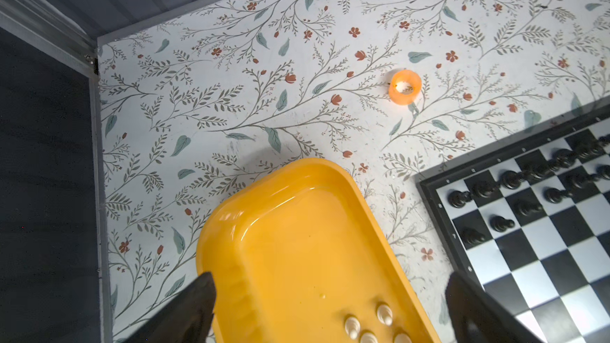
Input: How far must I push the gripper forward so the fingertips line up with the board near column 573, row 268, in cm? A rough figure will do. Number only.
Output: 10
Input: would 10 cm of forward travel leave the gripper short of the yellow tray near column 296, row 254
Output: yep
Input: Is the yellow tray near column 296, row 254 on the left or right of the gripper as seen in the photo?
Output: left
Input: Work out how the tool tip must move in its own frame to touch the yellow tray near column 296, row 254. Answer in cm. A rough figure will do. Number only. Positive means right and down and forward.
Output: [-4, 13, 13]
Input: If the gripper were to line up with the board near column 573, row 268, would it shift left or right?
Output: right
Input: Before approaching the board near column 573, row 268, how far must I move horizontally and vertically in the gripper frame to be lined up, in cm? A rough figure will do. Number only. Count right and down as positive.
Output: [24, 12]
